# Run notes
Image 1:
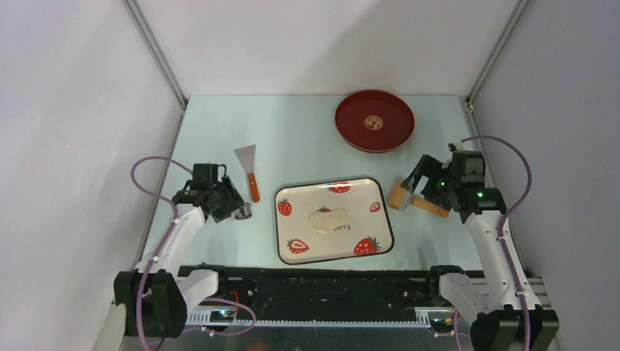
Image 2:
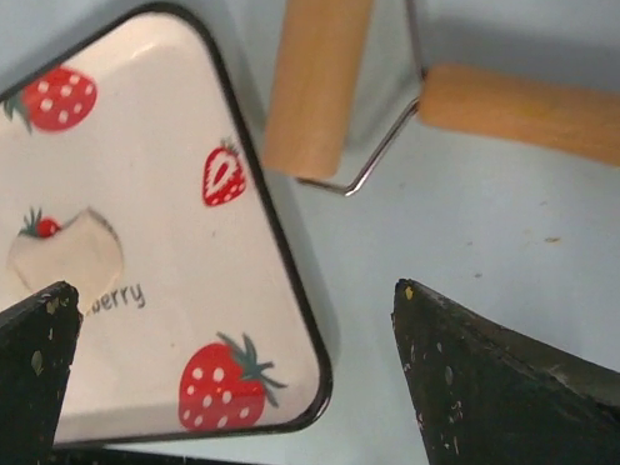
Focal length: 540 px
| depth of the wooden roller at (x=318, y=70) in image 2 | 247 mm |
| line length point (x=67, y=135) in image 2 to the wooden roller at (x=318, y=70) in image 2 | 198 mm |
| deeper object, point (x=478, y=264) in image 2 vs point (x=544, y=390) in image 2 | point (x=478, y=264) in image 2 |
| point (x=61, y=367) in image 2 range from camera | 127 mm |
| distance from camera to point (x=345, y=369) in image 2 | 319 mm |
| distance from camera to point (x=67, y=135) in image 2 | 349 mm |
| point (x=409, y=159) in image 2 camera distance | 277 mm |
